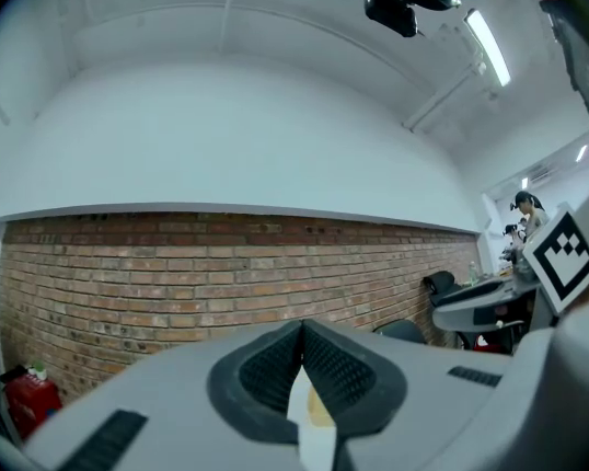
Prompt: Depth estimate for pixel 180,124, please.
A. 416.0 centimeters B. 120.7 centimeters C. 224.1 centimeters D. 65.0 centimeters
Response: D

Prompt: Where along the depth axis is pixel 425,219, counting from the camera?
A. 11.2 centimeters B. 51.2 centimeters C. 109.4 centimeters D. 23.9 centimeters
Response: C

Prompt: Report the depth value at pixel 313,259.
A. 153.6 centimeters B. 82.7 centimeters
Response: B

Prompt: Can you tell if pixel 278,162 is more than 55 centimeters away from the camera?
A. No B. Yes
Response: B

